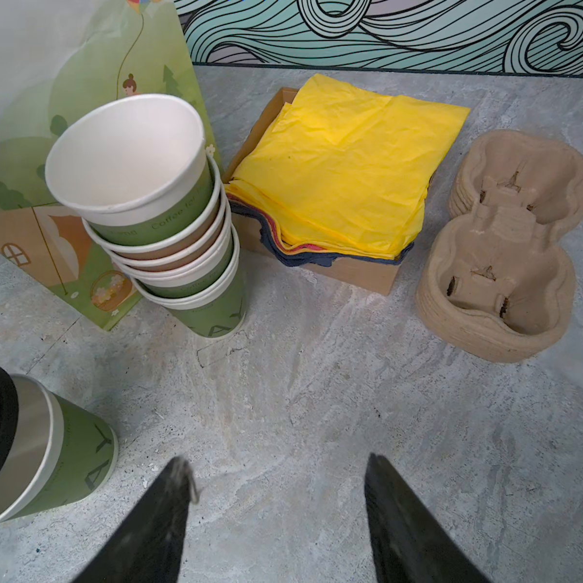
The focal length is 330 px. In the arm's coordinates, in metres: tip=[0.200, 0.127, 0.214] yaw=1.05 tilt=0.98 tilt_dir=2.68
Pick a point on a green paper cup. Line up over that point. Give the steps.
Green paper cup: at (77, 454)
Going straight down, the gripper lands at: (294, 484)
Offset right in the image ≈ -0.154 m
Offset up in the image ≈ 0.015 m
Image right, in the arm's axes = (cos(yaw), sin(yaw)) = (cos(1.05), sin(1.05)) = (0.498, 0.867)
Image up, in the arm's axes = (-sin(yaw), cos(yaw)) = (-0.867, 0.498)
Move = offset right × image right + offset up × image up = -0.154 × (0.498, 0.867) + 0.015 × (-0.867, 0.498) = (-0.090, -0.126) m
New position = tip + move = (0.200, 0.127) + (-0.090, -0.126) = (0.110, 0.001) m
Length of the move = √((-0.090)² + (-0.126)²) = 0.155 m
Lined up to begin with (within 0.02 m)? 0.155 ≥ 0.02, so no
